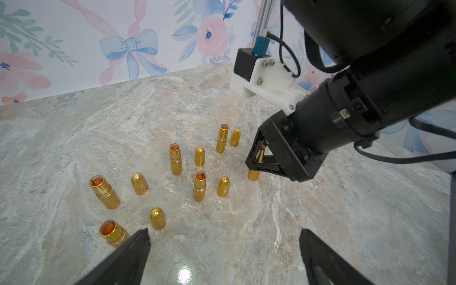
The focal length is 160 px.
(1) How far to the side of the end effector does the bullet-shaped gold cap near (157, 215) lie, in m? Answer in a sentence.
Solution: Relative to the jaws, the side-to-side position of the bullet-shaped gold cap near (157, 215) is 0.086 m left.
(2) How much farther forward along the approach axis is the bullet-shaped gold cap near (157, 215) than the fingertips, in m? Answer in a sentence.
Solution: For the fingertips to be even with the bullet-shaped gold cap near (157, 215), the arm must advance 0.081 m.
